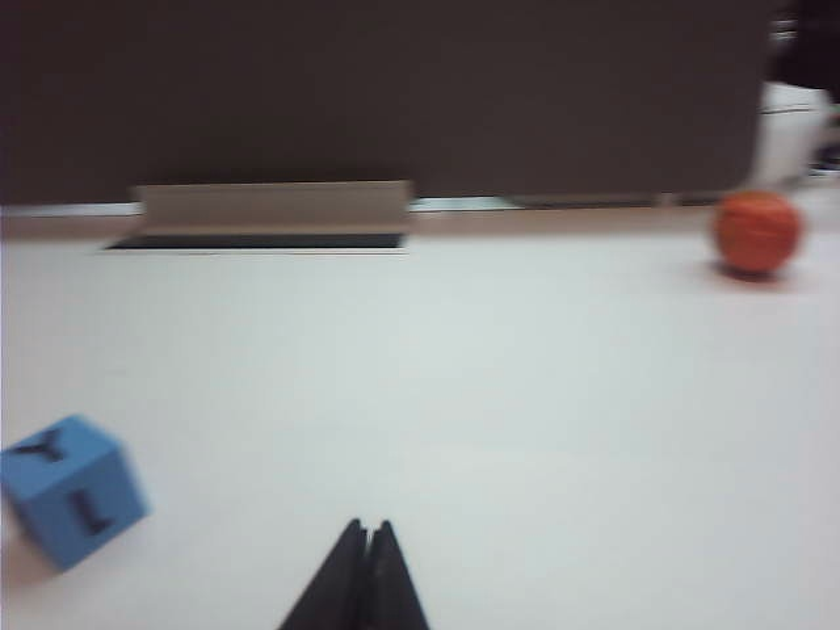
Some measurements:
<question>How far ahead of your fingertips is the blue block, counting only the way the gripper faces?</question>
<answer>13.7 cm in the pointing direction.</answer>
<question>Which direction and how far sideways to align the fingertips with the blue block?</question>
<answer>Should be 16.5 cm to the left.</answer>
